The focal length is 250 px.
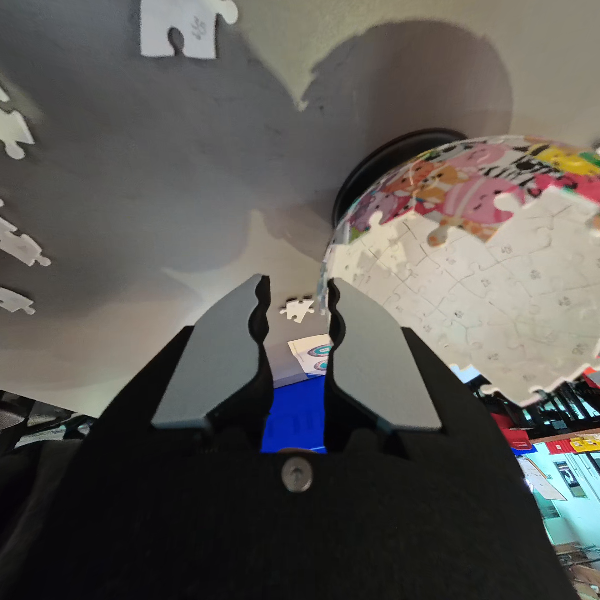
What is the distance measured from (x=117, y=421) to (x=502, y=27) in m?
0.190

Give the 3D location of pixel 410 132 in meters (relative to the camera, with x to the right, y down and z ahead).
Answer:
(0.056, -0.085, 0.128)

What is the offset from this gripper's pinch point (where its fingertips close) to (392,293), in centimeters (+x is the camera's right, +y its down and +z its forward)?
(6.6, 0.5, 3.8)

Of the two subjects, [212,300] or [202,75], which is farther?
[212,300]

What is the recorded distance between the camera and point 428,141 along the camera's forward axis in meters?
0.128

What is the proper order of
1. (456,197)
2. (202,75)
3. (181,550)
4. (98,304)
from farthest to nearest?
(98,304), (202,75), (456,197), (181,550)

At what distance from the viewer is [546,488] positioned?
2.829 m

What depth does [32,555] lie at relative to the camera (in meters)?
0.180

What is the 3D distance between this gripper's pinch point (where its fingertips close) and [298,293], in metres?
0.086

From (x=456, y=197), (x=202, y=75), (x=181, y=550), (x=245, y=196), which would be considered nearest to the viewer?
(x=181, y=550)

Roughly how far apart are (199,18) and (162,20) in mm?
13

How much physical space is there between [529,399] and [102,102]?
0.232m

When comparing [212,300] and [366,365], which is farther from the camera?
[212,300]

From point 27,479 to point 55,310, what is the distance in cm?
14.6

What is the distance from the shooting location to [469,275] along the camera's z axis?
0.160 meters

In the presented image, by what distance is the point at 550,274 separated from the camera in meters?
0.127

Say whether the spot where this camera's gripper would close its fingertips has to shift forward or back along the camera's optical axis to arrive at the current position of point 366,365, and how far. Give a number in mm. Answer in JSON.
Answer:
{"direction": "back", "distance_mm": 65}

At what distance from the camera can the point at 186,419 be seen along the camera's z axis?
62 millimetres

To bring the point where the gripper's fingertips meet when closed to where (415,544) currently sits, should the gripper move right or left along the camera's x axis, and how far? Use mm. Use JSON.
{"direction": "right", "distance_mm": 19}

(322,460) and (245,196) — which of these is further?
(245,196)

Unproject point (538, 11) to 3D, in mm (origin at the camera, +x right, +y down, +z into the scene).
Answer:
(92, -111, 97)

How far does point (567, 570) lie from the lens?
4448 mm

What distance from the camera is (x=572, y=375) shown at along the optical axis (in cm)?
11.4

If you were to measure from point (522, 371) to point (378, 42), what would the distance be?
0.543ft

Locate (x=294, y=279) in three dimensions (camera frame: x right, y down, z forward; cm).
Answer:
(-0.4, -1.7, 21.1)

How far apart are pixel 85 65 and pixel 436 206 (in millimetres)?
137

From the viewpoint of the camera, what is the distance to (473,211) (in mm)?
69
